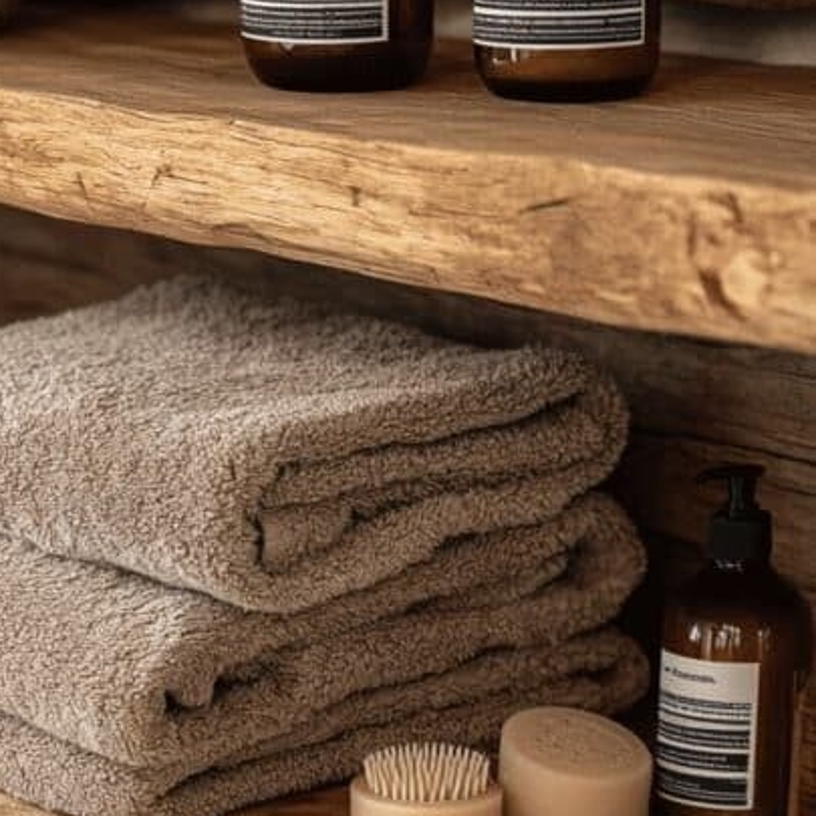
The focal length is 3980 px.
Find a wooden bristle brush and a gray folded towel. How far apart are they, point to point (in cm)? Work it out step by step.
Wooden bristle brush: at (426, 806), depth ≈ 165.5 cm
Gray folded towel: at (182, 780), depth ≈ 171.4 cm
Offset in the image plane ≈ 10.1 cm
Depth offset = 171.4 - 165.5 = 5.9 cm
Distance = √(offset in the image plane² + depth offset²) = √(10.1² + 5.9²) = 11.7 cm
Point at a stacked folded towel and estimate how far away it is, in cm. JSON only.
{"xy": [206, 551], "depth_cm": 167.0}
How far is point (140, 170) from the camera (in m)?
1.727
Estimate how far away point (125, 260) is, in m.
2.096
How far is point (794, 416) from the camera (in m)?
1.777
